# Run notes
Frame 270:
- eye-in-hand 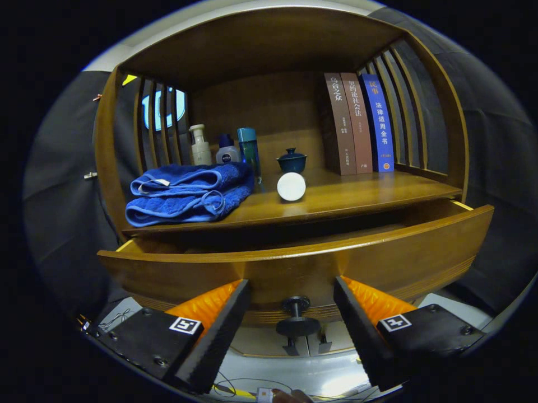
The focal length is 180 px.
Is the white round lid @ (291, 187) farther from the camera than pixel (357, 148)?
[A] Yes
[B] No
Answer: [B]
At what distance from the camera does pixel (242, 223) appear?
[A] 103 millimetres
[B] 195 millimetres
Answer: [B]
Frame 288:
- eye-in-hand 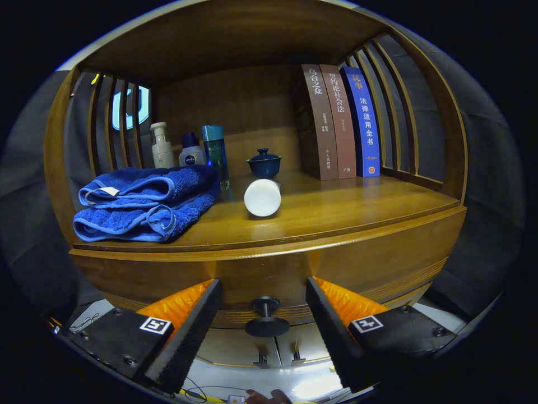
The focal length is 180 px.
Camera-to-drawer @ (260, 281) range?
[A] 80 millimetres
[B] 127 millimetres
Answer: [B]
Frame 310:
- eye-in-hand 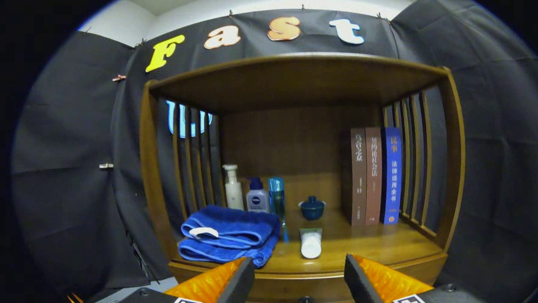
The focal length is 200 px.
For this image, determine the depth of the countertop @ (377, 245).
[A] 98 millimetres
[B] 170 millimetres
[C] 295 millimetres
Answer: [C]
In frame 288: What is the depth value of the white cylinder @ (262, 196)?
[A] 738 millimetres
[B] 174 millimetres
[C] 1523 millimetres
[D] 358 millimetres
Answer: [B]
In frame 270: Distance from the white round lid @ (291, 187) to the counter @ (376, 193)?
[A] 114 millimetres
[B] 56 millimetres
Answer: [A]
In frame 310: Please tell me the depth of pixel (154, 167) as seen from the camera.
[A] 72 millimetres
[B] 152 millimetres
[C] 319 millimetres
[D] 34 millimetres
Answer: [C]
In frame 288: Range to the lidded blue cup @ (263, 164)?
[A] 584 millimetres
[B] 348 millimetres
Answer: [B]
